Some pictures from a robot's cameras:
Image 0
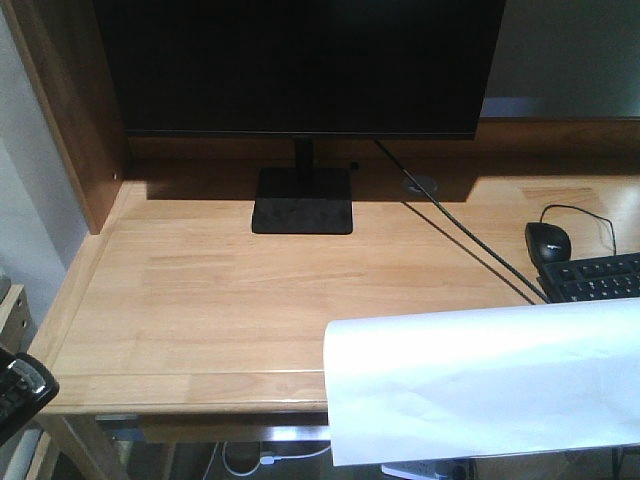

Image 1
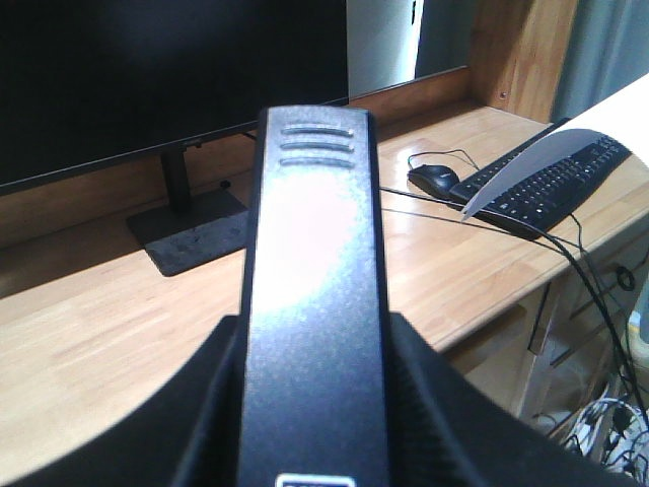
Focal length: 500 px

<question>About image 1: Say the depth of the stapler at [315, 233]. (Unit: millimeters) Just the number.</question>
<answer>111</answer>
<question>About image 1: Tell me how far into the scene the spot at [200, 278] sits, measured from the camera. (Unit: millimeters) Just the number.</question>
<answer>688</answer>
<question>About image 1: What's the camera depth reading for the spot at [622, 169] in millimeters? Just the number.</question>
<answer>932</answer>
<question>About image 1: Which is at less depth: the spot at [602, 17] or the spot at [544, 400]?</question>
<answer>spot at [544, 400]</answer>
